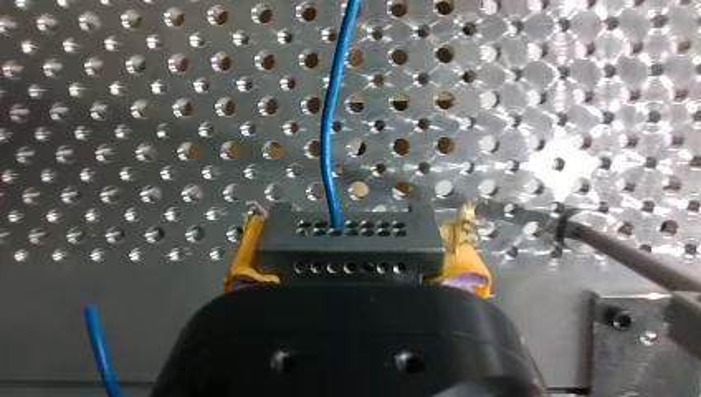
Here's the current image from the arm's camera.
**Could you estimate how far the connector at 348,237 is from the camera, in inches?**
4.5 inches

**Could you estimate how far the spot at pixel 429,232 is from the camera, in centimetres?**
11.6 centimetres

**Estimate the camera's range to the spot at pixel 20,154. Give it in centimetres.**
24.0 centimetres

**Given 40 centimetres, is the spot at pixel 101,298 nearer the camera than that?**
yes

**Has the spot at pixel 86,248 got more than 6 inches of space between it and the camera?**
yes

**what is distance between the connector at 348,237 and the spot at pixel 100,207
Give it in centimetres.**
17.7 centimetres

